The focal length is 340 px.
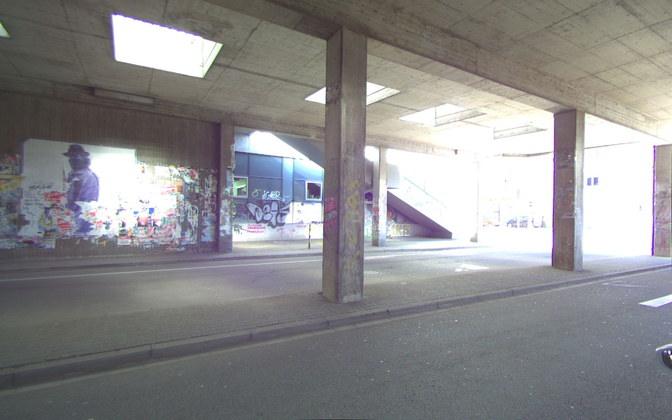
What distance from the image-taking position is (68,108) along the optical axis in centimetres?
1015

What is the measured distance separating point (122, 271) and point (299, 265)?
4.26 metres

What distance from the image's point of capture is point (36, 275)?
773 centimetres

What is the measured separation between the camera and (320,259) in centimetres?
552

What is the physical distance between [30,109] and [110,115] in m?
1.89

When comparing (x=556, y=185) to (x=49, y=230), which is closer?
(x=556, y=185)

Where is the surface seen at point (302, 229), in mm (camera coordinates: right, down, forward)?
(-1879, 864, 17916)

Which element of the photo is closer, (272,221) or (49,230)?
(49,230)

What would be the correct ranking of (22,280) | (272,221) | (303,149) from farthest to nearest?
(272,221) → (303,149) → (22,280)

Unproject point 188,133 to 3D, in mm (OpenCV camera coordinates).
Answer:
(-5149, -2600, 11832)

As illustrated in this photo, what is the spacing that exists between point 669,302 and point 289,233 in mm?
14227

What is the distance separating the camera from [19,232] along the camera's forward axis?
31.5ft

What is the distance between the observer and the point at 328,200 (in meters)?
5.42

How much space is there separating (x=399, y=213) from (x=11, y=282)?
17.9m

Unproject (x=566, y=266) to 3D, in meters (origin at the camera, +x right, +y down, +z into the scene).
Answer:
(5.94, 1.35, 8.99)

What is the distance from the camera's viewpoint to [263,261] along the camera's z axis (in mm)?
10428

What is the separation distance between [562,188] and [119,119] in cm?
1305

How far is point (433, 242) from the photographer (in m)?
17.3

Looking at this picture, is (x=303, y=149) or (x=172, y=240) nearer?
(x=172, y=240)

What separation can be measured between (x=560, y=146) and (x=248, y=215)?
41.7 feet

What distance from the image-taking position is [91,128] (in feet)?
34.2

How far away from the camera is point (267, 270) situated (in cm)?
869

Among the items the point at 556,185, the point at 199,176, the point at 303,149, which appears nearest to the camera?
the point at 556,185
